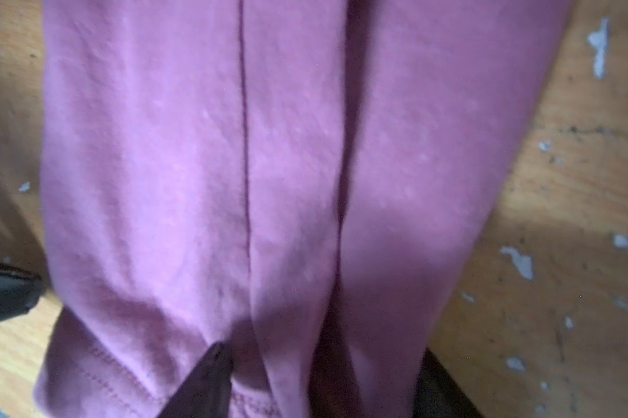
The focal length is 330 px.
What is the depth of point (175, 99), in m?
0.093
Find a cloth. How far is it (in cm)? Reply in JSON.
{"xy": [303, 45], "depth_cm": 7.9}
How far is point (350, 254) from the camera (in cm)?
8.9
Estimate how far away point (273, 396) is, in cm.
9.6
